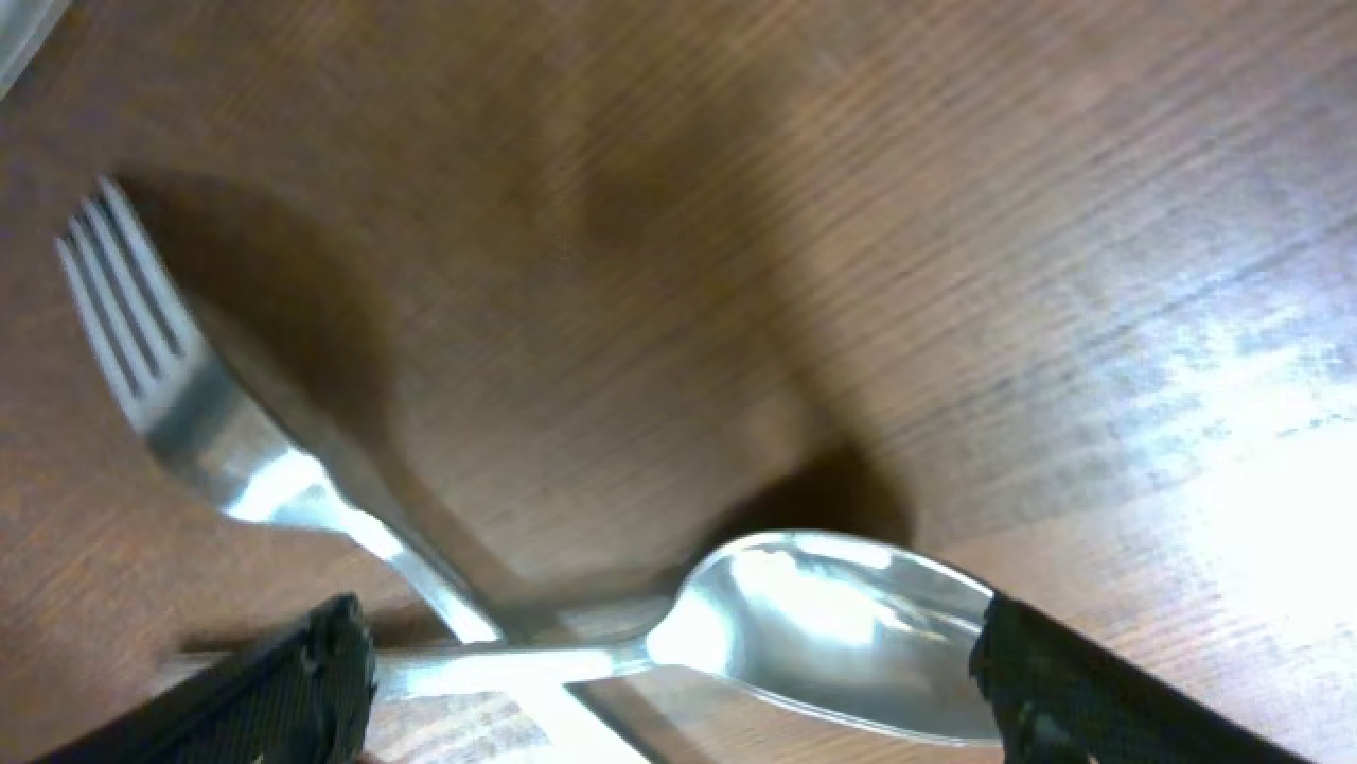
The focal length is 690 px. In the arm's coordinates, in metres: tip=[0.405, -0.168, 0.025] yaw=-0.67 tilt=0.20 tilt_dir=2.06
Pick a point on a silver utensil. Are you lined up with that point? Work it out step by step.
Silver utensil: pixel (223, 446)
Going straight down, the gripper lands at: (705, 513)
Offset right in the image ≈ -0.079 m
Offset up in the image ≈ 0.016 m
Image right, in the arm's axes = (cos(yaw), sin(yaw)) = (cos(-0.67), sin(-0.67)) = (0.784, -0.621)
Image up, in the arm's axes = (-sin(yaw), cos(yaw)) = (0.621, 0.784)
Move = offset right × image right + offset up × image up = -0.079 × (0.784, -0.621) + 0.016 × (0.621, 0.784) = (-0.052, 0.062) m
Goal = tip + move = (0.405, -0.168) + (-0.052, 0.062) = (0.353, -0.106) m
Length of the move = √((-0.052)² + 0.062²) = 0.081 m
Lined up (within 0.02 m)? 0.081 ≥ 0.02, so no
